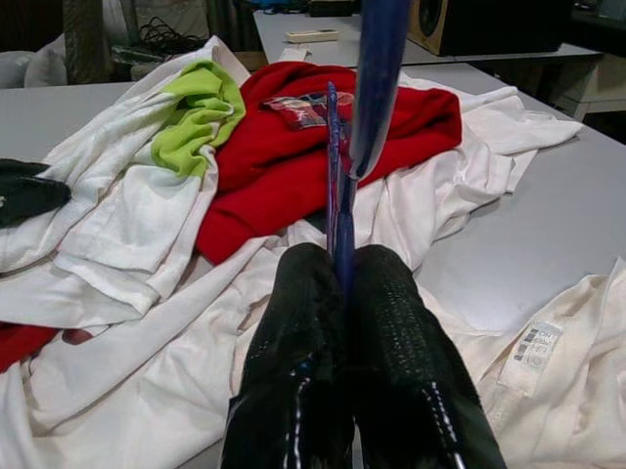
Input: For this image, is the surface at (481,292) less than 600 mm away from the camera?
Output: Yes
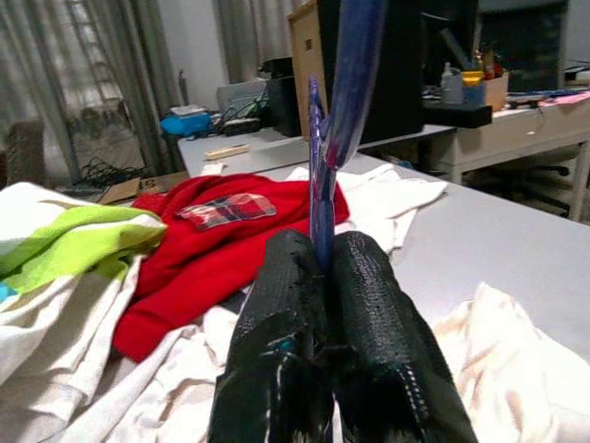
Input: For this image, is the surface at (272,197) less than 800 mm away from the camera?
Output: Yes
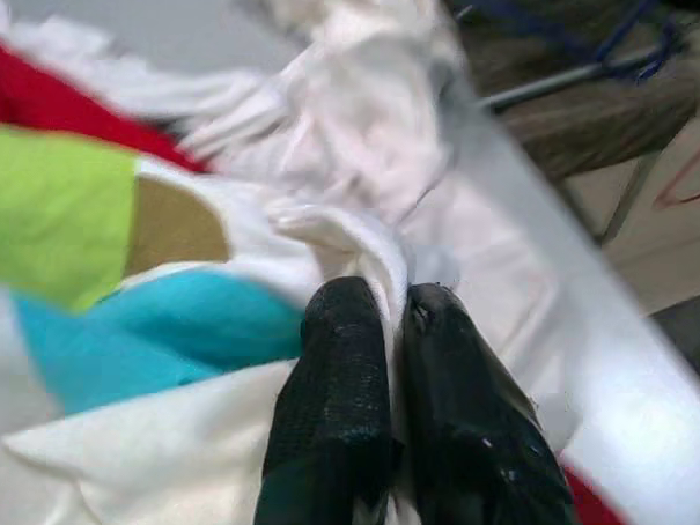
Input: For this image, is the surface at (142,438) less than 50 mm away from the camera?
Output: No
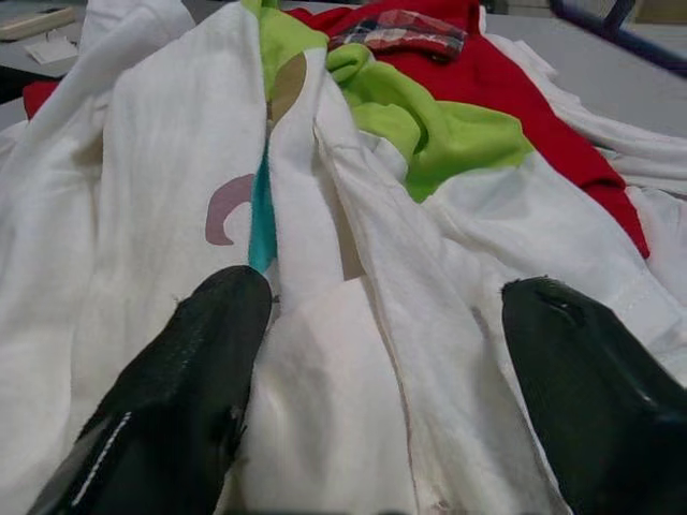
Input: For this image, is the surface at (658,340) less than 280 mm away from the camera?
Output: Yes
